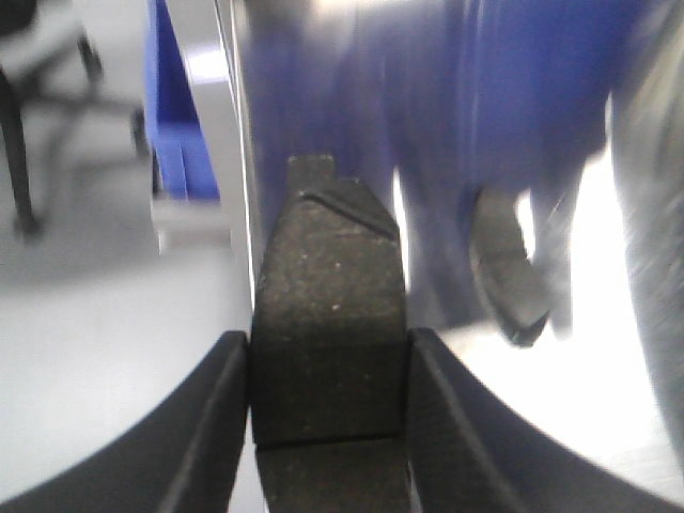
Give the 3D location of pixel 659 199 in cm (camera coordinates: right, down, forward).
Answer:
(23.2, -2.4, 37.8)

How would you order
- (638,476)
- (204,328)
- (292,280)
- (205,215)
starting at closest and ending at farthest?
1. (292,280)
2. (638,476)
3. (205,215)
4. (204,328)

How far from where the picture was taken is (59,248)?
1226 millimetres

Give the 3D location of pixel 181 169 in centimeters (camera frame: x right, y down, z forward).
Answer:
(-22.5, -9.4, 78.9)

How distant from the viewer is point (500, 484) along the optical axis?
6.6 centimetres

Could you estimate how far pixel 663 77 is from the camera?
45.1cm

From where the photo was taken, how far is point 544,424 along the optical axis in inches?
11.39

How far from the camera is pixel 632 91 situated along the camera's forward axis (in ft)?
1.447

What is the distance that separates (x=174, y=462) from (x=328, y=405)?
0.047 metres

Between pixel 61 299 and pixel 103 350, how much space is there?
0.526 feet

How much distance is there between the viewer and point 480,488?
0.072 meters

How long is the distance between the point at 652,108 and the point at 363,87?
0.763ft

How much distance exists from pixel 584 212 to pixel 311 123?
20.9cm

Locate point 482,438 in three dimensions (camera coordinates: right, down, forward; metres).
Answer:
(0.022, 0.030, 0.077)

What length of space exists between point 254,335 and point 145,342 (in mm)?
1092

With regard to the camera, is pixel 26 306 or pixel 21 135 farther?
pixel 21 135

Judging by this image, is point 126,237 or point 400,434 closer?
point 400,434

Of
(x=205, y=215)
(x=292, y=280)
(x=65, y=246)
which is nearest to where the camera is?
(x=292, y=280)

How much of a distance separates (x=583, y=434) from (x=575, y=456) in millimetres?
248

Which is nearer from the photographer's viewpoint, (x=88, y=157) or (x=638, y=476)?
(x=638, y=476)

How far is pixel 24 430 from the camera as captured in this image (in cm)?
101.6

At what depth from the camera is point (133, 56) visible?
159.5 centimetres

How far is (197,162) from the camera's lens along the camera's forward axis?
78.0 cm
